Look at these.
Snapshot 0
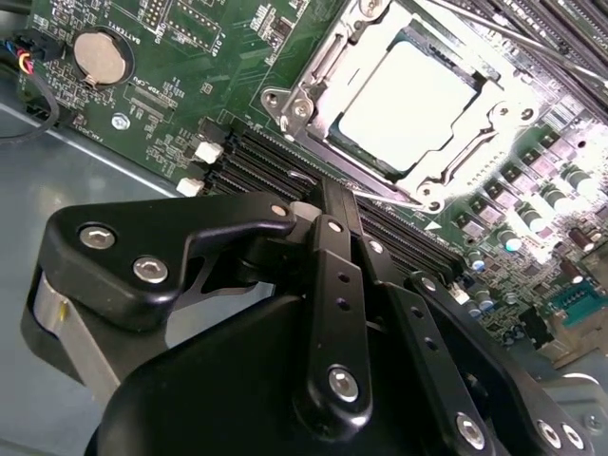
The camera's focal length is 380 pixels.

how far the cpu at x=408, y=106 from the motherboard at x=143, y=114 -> ~11.4 centimeters
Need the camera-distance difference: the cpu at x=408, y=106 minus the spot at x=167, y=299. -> ~8.3 centimeters
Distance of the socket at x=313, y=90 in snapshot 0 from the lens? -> ~15.3 centimeters
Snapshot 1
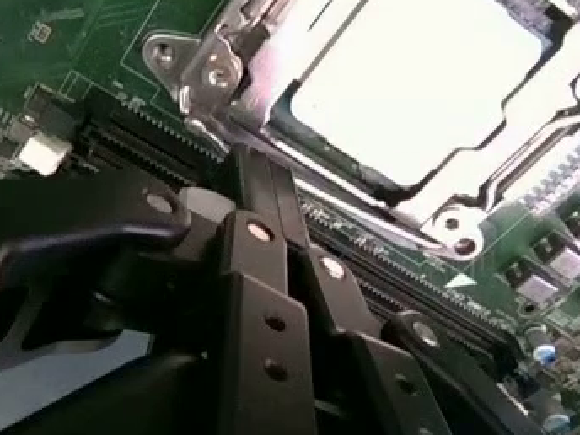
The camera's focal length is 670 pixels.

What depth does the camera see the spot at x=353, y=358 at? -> ~9.7 centimeters
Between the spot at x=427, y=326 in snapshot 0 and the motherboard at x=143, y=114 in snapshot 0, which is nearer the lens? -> the spot at x=427, y=326 in snapshot 0
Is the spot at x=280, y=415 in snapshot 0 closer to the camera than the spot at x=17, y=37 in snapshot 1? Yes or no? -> yes
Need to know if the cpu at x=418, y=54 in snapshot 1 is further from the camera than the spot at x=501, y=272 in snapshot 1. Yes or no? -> no
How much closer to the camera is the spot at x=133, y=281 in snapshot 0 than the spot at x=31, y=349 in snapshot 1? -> 2.7 centimeters
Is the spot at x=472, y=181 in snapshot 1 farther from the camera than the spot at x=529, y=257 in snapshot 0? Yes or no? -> no
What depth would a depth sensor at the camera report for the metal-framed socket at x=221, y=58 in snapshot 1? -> ~14.5 centimeters
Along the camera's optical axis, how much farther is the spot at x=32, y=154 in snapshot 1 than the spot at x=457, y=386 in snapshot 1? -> ~3.1 centimeters
